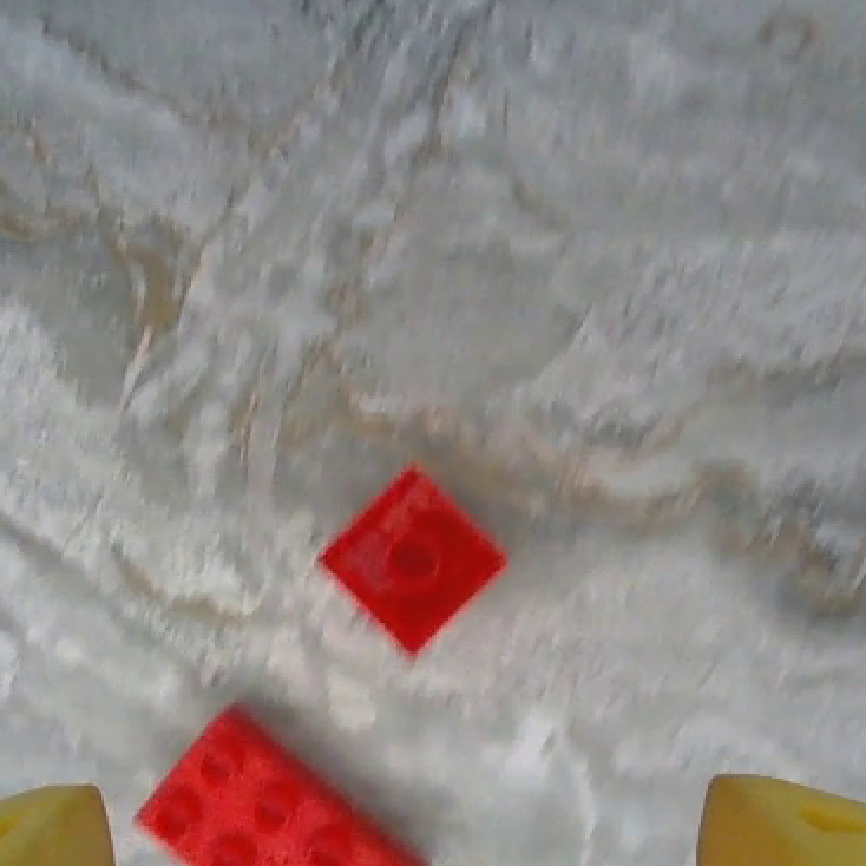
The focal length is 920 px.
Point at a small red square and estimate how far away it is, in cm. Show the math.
Pixel: (411, 558)
Opposite edges: (363, 609), (462, 510)
Apparent size = √((462 − 363)² + (609 − 510)²) = 140 px
Physical size ≈ 3.2 cm
Distance from the camera = focal length × physical size / apparent size = 920 × 3.2 / 140 = 21.0 cm
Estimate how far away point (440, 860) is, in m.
0.23
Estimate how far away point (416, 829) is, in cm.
22.7
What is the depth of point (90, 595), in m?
0.23
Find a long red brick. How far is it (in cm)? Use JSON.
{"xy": [281, 848], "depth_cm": 21.0}
